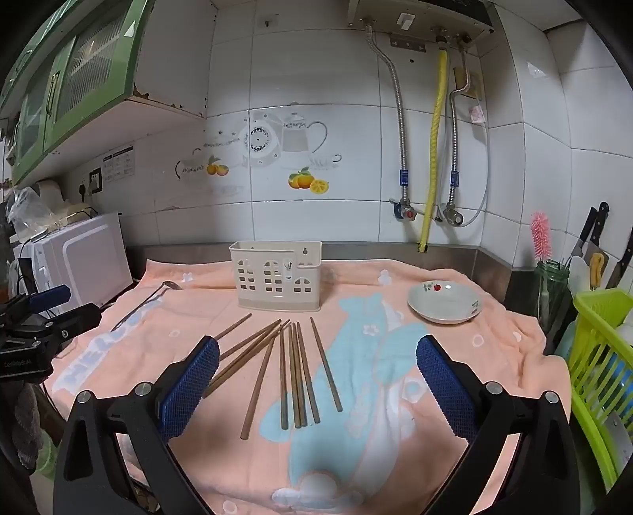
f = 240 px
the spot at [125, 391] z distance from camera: 0.27 m.
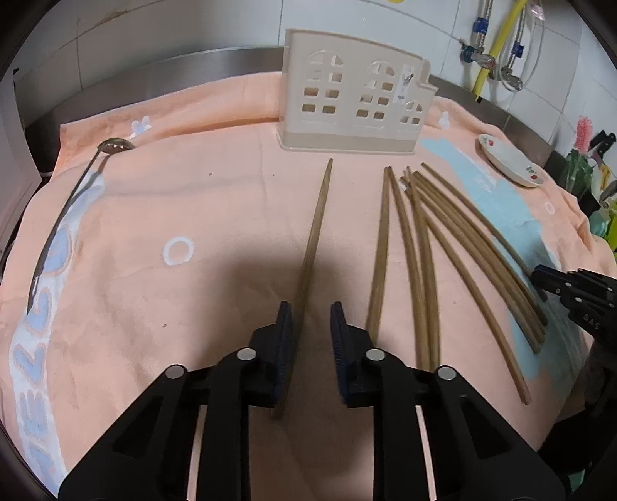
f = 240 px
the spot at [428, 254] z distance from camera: 0.18 m.
